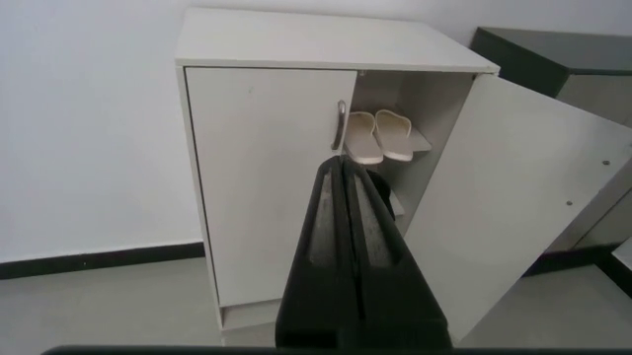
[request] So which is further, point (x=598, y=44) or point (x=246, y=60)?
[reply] point (x=598, y=44)
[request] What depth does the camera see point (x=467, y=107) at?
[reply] approx. 53.6 centimetres
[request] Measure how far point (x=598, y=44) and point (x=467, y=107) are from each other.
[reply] approx. 43.8 centimetres
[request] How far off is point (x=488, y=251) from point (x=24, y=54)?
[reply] approx. 88.8 centimetres
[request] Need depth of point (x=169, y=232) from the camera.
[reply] approx. 88.9 centimetres
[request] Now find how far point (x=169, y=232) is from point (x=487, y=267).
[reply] approx. 77.8 centimetres
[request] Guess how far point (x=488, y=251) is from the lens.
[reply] approx. 59.2 centimetres
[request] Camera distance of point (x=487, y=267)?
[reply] approx. 60.5 centimetres
